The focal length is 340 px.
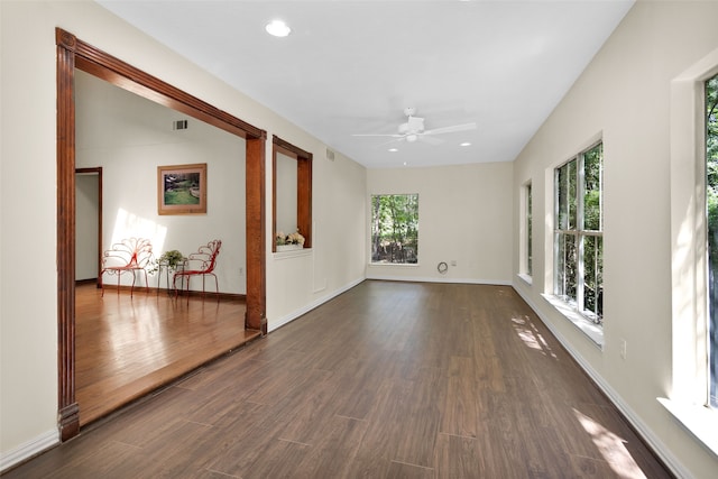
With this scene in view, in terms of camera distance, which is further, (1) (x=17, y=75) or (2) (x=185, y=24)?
(2) (x=185, y=24)

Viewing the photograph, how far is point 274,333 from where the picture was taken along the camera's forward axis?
4000 millimetres

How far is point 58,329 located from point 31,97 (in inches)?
49.7

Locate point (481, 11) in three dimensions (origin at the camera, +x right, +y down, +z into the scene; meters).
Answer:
(0.81, -1.50, 2.24)

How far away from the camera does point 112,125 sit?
632cm

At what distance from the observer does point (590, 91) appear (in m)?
2.87

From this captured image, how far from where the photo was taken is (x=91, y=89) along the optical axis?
6.37m

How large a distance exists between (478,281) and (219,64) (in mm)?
6465

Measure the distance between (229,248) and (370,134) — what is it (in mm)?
2978

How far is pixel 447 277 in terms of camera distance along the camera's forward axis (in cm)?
775

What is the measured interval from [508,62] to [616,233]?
5.41ft

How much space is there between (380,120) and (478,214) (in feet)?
13.2

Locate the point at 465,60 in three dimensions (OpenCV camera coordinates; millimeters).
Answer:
(895, -1515, 2879)

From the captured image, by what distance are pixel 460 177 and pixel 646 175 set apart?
227 inches

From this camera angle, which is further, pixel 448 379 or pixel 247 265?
pixel 247 265

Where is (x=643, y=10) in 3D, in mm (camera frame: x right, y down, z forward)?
(1700, -1368, 2039)

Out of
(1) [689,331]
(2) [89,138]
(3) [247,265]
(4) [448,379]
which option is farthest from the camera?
(2) [89,138]

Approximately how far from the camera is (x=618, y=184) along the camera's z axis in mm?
2381

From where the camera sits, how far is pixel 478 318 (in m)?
4.67

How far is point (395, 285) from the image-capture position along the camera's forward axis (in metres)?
7.36

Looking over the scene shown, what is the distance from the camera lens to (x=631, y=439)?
1.97 metres

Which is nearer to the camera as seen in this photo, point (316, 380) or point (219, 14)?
point (219, 14)

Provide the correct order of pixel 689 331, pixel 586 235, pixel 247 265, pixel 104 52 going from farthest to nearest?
pixel 247 265 > pixel 586 235 > pixel 104 52 > pixel 689 331
